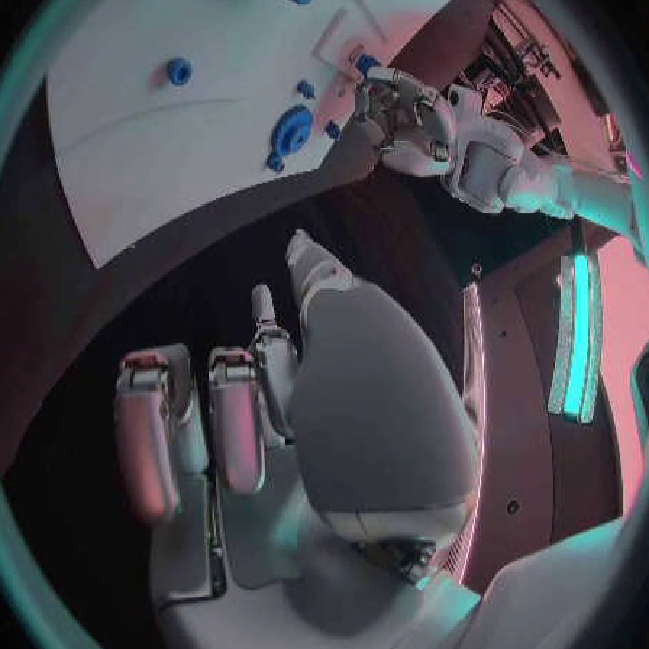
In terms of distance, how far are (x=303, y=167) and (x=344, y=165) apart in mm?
202

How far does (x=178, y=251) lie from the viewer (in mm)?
219

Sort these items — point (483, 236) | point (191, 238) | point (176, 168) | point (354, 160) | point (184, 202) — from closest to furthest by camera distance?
point (176, 168) < point (184, 202) < point (191, 238) < point (354, 160) < point (483, 236)

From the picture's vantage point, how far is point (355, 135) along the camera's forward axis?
35.3 cm

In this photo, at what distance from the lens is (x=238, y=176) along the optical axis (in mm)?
205

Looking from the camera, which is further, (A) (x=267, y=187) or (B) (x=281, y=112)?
(A) (x=267, y=187)

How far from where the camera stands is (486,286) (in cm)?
198.0

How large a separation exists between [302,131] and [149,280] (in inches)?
10.10

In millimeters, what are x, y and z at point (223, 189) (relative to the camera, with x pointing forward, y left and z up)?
(202, 124, 136)

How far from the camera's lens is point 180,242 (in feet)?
0.691

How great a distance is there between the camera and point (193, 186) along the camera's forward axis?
15.8cm

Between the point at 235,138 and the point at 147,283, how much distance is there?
191 mm

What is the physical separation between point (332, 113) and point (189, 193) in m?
0.226

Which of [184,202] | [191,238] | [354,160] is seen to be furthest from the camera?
[354,160]

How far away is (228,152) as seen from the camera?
16.3cm

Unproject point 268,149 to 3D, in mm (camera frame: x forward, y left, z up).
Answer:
(209, 70, 182)

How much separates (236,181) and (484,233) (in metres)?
2.730

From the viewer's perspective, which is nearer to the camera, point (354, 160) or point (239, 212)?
point (239, 212)

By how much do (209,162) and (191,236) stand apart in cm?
10.4

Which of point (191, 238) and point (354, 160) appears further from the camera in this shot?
point (354, 160)

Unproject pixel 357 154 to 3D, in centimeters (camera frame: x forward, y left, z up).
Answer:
(45.0, -9.1, 36.8)

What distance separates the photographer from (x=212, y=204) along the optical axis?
0.215 metres

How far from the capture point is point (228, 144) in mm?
153
